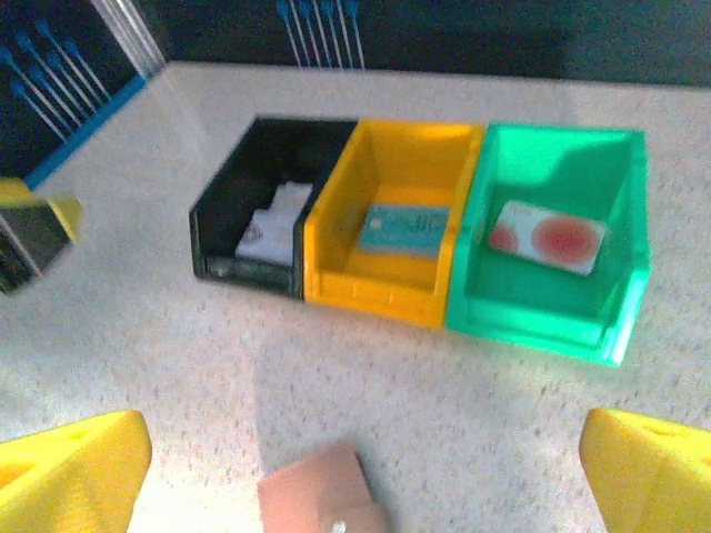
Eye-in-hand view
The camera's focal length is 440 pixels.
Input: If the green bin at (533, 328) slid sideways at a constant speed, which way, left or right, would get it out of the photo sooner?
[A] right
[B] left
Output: [A]
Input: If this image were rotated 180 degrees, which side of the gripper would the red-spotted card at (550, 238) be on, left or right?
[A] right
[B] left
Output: [B]
